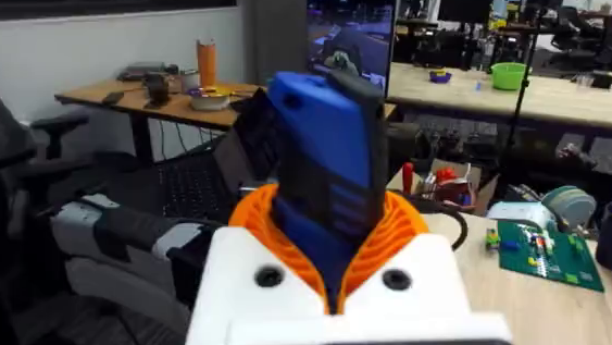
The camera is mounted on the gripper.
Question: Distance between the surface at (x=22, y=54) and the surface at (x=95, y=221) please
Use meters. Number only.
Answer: 2.03

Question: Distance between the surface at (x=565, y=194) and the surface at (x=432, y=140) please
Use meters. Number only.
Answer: 2.09

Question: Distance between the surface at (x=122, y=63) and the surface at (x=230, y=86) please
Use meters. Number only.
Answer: 0.83

